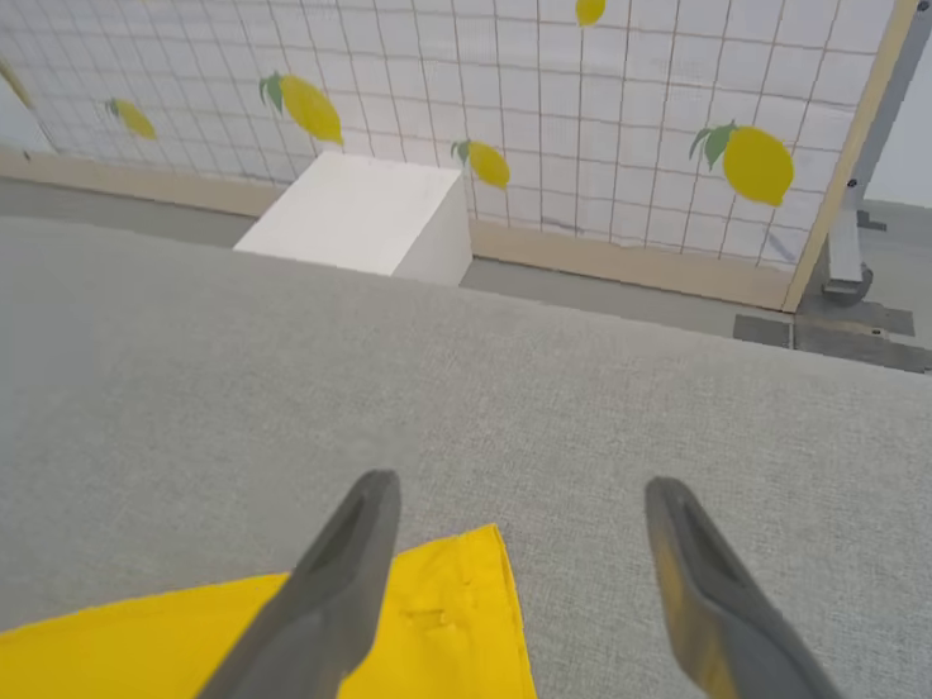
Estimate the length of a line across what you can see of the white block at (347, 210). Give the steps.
True span ≈ 25.7 cm
Edges: (278, 199), (468, 231)
Span in the image = √((468 - 278)² + (231 - 199)²) = 193 px
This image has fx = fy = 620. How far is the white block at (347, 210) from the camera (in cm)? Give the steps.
Distance = focal length × true span / span in the image = 620 × 25.7 / 193 = 82.6 cm
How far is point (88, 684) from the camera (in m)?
0.230
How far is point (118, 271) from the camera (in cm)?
40.3
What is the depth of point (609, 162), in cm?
76.4
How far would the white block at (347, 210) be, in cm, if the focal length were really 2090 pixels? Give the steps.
Distance = focal length × true span / span in the image = 2090 × 25.7 / 193 = 278.3 cm
